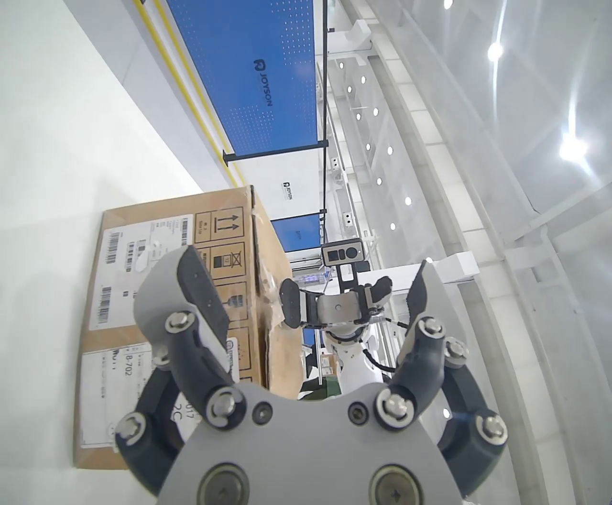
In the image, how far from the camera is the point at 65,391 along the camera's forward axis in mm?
168

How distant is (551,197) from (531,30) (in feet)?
8.924

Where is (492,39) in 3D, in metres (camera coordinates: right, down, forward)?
(3.353, -3.924, 3.723)

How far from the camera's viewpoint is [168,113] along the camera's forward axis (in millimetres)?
1509

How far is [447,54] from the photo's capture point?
479.9 cm

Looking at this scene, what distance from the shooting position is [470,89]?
4.462 metres

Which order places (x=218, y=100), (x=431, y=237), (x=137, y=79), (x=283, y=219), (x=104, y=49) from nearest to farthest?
(x=104, y=49), (x=137, y=79), (x=218, y=100), (x=283, y=219), (x=431, y=237)

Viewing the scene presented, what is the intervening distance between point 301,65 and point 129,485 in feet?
7.588

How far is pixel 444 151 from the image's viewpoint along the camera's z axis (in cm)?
529.3

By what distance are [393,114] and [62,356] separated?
8017mm

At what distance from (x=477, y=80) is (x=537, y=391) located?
6.104m

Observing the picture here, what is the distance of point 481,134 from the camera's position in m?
4.465

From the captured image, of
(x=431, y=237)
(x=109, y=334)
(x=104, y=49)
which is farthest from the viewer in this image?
(x=431, y=237)

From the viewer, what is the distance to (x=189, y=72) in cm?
173.0

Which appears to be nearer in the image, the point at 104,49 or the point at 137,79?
the point at 104,49

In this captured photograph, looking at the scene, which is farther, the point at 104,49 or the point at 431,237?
the point at 431,237

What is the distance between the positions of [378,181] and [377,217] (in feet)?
4.013

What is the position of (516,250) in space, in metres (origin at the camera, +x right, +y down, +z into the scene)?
(3.998, -0.038, 4.249)

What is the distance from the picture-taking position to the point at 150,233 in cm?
22.3

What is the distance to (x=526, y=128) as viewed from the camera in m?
3.624

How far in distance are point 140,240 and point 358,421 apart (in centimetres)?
24.9

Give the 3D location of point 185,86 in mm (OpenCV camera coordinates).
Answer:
(-991, -1323, 1739)

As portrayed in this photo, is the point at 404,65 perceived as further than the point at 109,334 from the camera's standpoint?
Yes
